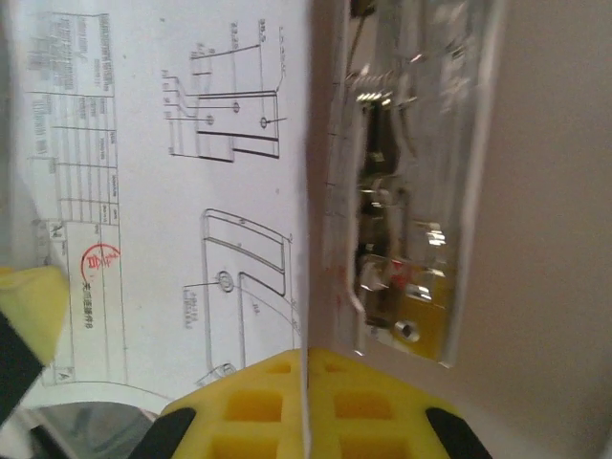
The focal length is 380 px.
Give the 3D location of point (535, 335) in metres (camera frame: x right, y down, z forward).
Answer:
(0.050, 0.024, 0.082)

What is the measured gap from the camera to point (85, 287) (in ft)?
0.547

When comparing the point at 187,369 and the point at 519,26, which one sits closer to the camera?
the point at 519,26

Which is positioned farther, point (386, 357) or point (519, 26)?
point (386, 357)

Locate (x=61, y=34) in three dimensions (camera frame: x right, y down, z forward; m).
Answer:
(-0.097, -0.075, 0.145)

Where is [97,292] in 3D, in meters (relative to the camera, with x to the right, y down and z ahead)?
(-0.095, 0.029, 0.166)

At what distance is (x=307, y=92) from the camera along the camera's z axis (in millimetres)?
104

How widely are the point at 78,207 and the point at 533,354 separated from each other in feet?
0.560

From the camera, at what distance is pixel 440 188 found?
89 millimetres

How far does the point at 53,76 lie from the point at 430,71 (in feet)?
0.485

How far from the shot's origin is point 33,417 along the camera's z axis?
383 mm

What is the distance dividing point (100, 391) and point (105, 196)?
0.102 meters

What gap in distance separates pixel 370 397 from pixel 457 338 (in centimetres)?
3.4

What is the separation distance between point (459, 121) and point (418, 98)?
0.012 m

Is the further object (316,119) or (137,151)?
(137,151)

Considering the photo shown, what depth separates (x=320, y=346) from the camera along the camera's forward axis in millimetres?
116

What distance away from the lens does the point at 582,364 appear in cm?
7.7

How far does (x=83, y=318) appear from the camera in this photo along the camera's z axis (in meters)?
0.173

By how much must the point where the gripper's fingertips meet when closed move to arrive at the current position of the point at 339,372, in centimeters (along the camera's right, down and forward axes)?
(0.6, -0.5, -1.6)

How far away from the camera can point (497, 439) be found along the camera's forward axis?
91mm

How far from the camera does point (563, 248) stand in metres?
0.076

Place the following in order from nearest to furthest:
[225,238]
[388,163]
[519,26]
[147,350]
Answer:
[519,26], [388,163], [225,238], [147,350]

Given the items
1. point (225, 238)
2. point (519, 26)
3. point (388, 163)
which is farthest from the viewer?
point (225, 238)

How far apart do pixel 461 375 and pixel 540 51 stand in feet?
0.248

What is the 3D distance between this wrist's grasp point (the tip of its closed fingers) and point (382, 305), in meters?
0.026

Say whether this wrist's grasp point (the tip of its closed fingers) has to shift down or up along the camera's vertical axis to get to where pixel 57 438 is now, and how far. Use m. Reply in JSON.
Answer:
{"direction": "down", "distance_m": 0.161}

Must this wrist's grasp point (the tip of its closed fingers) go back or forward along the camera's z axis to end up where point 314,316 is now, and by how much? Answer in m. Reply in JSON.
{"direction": "forward", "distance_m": 0.023}
